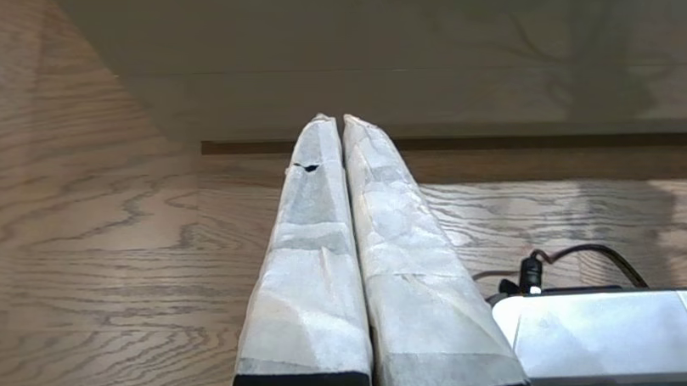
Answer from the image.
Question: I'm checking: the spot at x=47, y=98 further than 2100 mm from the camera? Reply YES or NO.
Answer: NO

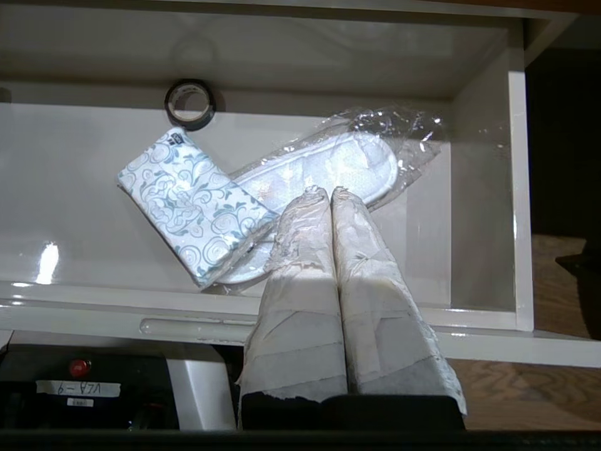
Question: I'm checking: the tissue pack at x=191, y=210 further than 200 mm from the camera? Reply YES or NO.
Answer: YES

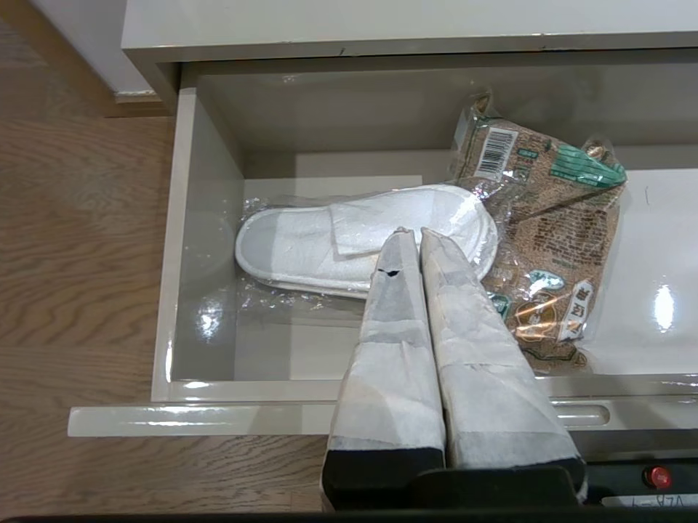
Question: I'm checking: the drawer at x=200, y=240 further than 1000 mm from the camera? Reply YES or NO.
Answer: NO

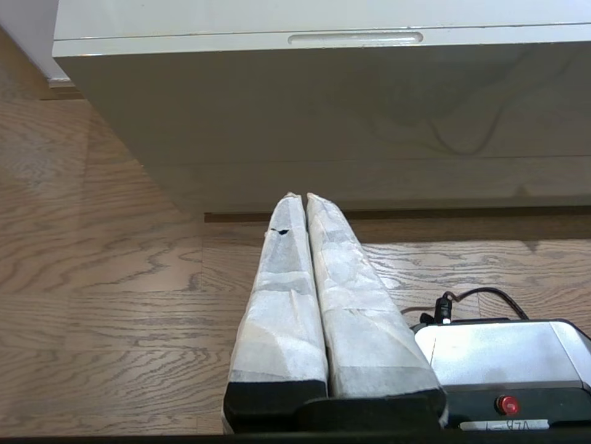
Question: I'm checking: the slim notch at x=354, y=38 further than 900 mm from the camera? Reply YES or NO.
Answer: NO

